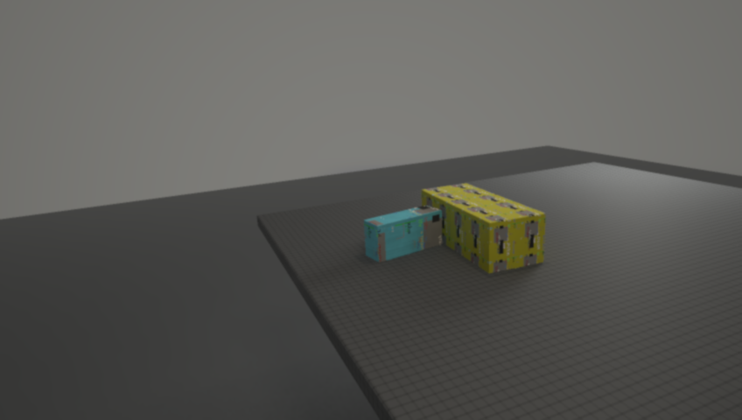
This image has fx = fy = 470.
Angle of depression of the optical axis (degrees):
16°
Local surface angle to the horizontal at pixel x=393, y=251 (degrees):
90°
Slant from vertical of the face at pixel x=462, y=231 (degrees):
0°
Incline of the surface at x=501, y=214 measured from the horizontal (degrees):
0°
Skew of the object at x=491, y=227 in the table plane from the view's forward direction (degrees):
18°
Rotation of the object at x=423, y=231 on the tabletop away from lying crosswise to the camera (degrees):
32°
